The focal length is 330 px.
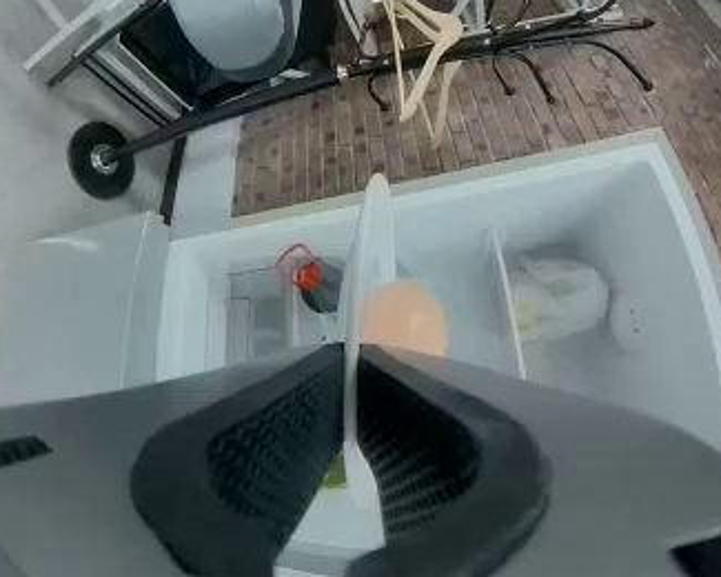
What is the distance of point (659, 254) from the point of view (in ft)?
1.26

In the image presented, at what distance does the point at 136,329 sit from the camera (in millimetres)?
503

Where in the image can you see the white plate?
[371, 289]

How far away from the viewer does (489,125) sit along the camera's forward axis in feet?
3.30

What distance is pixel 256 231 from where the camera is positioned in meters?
0.52

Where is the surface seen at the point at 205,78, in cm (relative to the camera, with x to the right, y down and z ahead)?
(-57.1, -71.5, 97.1)

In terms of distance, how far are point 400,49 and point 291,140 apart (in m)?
0.69

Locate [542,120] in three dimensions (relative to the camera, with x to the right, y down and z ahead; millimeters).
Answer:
(626, -531, 947)

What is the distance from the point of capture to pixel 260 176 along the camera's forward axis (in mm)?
1249

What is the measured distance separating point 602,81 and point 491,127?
1.568 feet

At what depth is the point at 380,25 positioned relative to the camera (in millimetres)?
938

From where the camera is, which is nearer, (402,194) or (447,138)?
(402,194)

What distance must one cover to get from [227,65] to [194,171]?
147.8 cm

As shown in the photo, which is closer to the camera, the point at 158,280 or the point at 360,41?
the point at 158,280

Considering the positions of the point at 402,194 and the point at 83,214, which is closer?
the point at 402,194

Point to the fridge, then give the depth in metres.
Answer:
(651, 267), 0.412 metres

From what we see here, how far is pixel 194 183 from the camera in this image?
130.0 cm

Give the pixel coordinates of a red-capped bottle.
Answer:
(302, 276)

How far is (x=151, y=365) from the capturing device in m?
0.53

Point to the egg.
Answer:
(411, 320)

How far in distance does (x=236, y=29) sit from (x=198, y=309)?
59.3 centimetres
